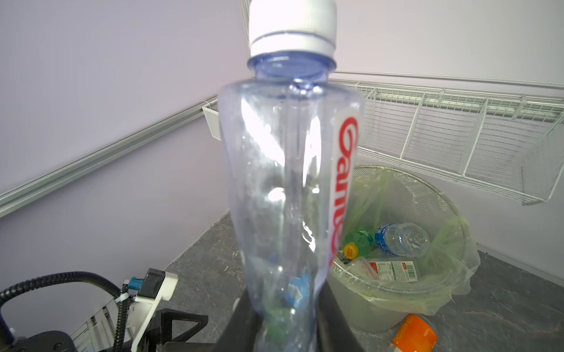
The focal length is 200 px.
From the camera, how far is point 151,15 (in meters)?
0.473

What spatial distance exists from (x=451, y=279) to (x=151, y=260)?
751 mm

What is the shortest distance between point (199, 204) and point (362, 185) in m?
0.551

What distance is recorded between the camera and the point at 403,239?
1.340 ft

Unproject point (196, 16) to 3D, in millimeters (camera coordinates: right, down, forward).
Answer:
(-247, -398, 549)

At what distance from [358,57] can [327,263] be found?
0.581 meters

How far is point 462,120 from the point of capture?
0.462 metres

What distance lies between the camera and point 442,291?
26.0cm

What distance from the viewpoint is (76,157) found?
1.449ft

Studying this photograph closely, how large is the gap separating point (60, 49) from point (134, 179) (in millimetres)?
288

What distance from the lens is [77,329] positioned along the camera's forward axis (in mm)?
552

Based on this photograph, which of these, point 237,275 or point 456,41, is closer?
point 456,41

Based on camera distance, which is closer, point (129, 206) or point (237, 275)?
point (129, 206)

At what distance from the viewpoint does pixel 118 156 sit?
1.573 feet

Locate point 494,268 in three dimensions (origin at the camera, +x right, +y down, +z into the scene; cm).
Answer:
(55.6, 24.7, 52.6)

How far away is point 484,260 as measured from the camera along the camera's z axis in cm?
54.3

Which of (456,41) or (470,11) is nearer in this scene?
(470,11)
